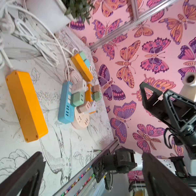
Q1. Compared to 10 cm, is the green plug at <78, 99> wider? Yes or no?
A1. no

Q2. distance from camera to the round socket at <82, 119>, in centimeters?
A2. 44.5 cm.

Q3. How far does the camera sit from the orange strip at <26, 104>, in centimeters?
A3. 25.1 cm or so.

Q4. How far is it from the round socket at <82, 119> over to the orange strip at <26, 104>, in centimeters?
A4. Roughly 23.3 cm.

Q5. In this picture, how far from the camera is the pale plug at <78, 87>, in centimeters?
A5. Approximately 42.4 cm.

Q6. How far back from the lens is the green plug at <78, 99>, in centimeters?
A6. 39.9 cm or so.

